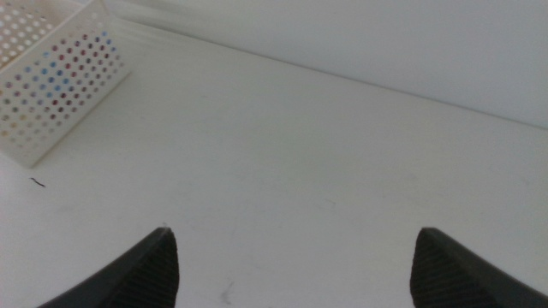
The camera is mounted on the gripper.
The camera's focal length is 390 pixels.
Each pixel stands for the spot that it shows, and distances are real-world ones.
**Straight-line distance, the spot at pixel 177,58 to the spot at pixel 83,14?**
7.0 inches

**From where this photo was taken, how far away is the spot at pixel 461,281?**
3.6 inches

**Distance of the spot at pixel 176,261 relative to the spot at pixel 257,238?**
14.6 inches

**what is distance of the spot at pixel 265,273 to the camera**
17.5 inches

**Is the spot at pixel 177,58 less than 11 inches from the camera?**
no

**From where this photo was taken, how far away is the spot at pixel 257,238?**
19.0 inches

